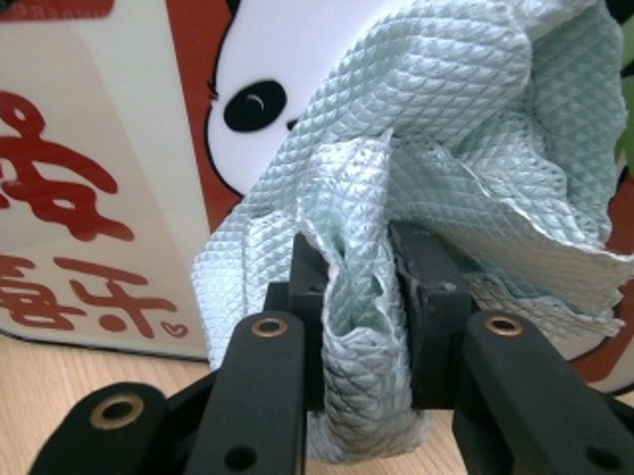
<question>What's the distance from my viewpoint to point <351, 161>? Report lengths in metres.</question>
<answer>Roughly 0.085 m from the viewpoint.</answer>
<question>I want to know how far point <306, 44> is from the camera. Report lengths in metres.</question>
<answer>Roughly 0.095 m.</answer>
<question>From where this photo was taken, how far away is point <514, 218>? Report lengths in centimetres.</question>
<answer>About 8.4 cm from the camera.</answer>
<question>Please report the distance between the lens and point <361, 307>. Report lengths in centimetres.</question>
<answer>Point <361, 307> sits about 8.5 cm away.</answer>
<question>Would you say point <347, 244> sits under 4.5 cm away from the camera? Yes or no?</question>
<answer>No</answer>
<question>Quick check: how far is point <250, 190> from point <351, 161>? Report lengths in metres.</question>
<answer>I'd say 0.030 m.</answer>
